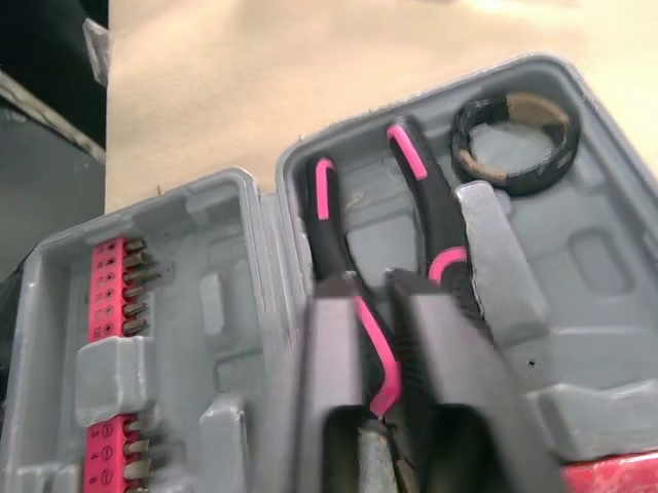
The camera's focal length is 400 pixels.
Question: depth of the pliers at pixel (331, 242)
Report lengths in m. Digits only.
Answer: 0.152

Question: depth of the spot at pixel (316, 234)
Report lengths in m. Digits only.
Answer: 0.155

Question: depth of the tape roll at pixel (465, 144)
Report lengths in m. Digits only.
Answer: 0.157

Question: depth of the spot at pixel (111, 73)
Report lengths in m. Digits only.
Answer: 0.273

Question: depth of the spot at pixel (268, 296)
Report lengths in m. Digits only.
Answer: 0.146

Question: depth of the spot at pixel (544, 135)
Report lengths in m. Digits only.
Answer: 0.154

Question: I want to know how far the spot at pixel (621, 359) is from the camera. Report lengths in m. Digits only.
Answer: 0.120

